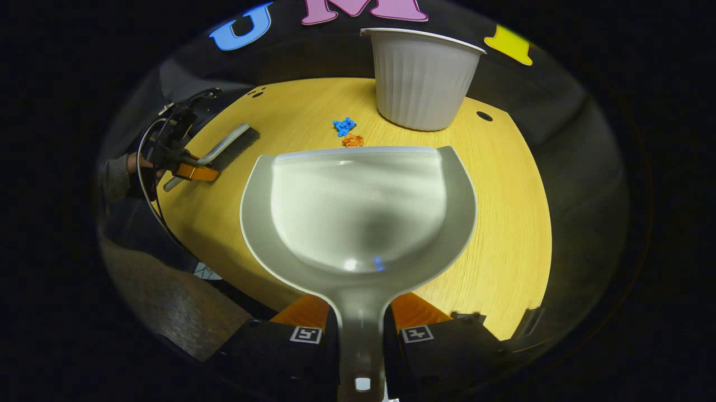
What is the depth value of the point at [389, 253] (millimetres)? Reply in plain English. From the viewpoint of this photo, the point at [389, 253] is 157 millimetres away.
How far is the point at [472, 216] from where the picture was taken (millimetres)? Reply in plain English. The point at [472, 216] is at a depth of 124 millimetres.
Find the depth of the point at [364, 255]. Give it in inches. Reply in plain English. In camera coordinates, the point at [364, 255] has a depth of 6.2 inches.
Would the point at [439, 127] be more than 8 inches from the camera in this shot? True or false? True.
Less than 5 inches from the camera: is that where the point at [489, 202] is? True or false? False.
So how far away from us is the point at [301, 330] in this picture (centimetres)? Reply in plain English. The distance from the camera to the point at [301, 330] is 6.5 centimetres.
